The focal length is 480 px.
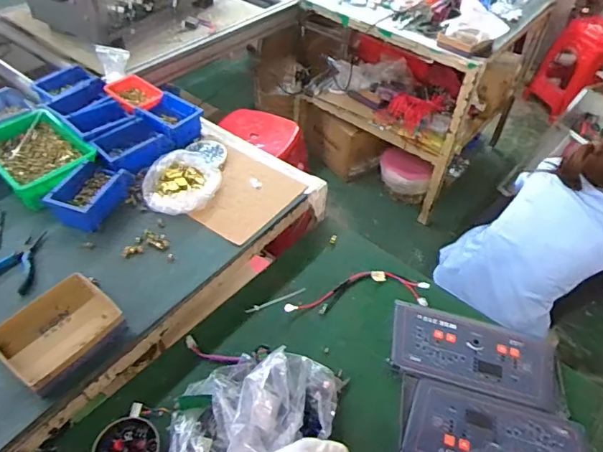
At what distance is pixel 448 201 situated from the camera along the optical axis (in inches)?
93.55

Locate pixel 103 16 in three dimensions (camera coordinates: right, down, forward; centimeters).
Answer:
(-63.0, -66.9, 150.8)

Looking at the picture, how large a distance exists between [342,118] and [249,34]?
1.782 ft

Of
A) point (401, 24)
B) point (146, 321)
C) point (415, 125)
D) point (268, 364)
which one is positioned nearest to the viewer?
point (268, 364)

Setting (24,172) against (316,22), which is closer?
(24,172)

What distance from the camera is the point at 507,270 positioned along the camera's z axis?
4.700 feet

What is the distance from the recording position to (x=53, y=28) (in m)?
1.703

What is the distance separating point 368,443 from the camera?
0.776m

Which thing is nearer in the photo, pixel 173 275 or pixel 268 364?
pixel 268 364

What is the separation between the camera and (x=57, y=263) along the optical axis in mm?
933

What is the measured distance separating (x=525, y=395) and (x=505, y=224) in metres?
0.746

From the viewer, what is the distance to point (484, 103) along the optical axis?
2.129 m

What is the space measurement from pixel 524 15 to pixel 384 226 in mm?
1085

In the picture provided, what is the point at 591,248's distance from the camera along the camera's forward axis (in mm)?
1343

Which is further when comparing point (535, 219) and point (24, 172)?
point (535, 219)

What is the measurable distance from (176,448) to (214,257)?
0.350 metres

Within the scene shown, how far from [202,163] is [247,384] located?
55.1cm

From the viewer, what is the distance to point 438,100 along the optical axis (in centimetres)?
200.5

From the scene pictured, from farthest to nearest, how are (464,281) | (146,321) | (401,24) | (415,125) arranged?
(415,125) → (401,24) → (464,281) → (146,321)

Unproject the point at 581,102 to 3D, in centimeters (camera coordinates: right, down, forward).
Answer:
(116.2, -51.0, 198.3)

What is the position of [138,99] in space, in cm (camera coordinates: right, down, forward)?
(-46.1, -35.8, 133.7)

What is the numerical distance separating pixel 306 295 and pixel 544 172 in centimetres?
91.9

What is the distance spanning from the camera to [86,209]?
99.1cm
